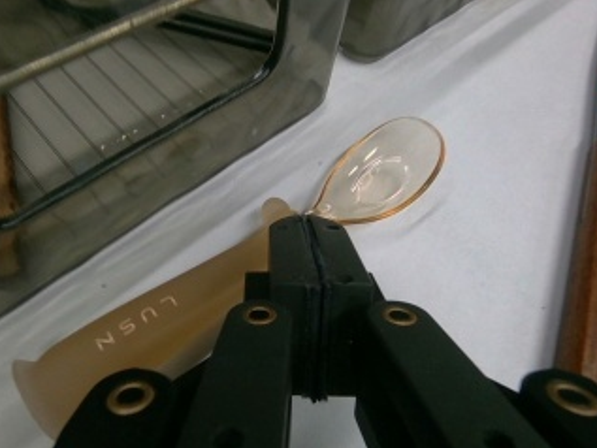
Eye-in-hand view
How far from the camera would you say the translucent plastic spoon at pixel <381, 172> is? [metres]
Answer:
0.141 metres.
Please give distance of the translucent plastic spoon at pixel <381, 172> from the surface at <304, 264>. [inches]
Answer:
2.8 inches.
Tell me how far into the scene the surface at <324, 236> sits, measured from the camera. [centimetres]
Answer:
9.1 centimetres.
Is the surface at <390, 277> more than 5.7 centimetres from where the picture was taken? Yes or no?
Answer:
Yes.
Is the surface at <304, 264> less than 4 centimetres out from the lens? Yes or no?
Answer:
No.
